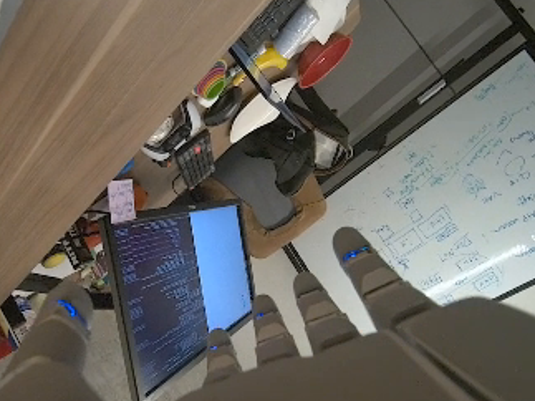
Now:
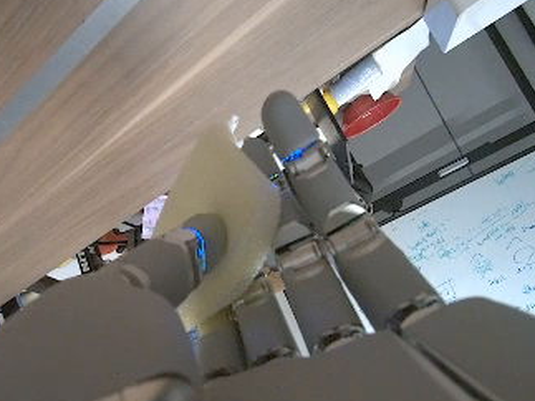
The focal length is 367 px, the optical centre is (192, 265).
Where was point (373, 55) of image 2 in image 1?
[304, 4]
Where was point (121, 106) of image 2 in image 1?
[33, 114]
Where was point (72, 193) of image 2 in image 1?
[21, 195]
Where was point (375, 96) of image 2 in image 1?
[322, 41]
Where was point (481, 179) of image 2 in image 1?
[461, 99]
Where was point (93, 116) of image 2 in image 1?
[11, 128]
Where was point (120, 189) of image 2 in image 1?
[68, 182]
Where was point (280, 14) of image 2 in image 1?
[148, 5]
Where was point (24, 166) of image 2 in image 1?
out of view
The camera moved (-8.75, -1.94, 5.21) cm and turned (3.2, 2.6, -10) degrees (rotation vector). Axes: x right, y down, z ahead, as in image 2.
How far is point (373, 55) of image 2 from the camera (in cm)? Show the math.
In image 1: (304, 4)
Lens distortion: small, but non-square pixels can throw off triangulation
Estimated depth ≈ 77.8 cm
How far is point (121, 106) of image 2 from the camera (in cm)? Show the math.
In image 1: (33, 114)
Lens distortion: small, but non-square pixels can throw off triangulation
Estimated depth ≈ 30.6 cm
